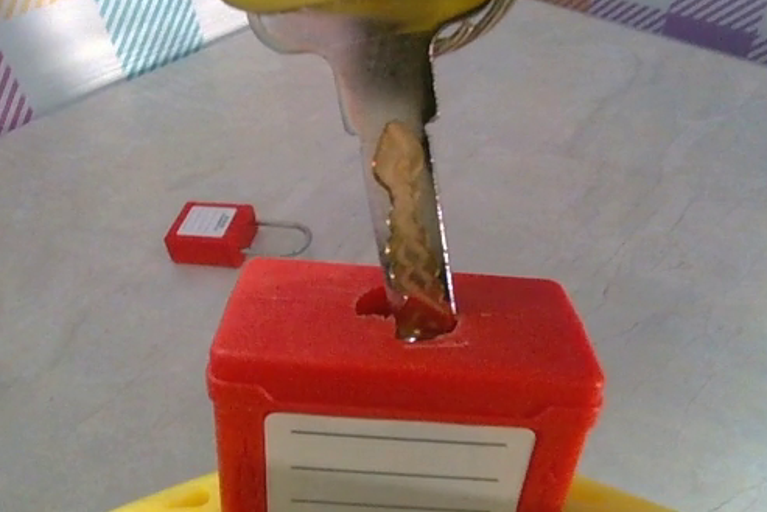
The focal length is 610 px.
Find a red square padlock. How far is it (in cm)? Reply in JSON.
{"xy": [397, 473], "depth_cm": 6.4}
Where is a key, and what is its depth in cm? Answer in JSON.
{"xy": [380, 63], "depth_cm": 5.9}
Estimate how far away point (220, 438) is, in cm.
6.4
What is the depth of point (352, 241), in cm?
38.0
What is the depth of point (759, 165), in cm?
40.5
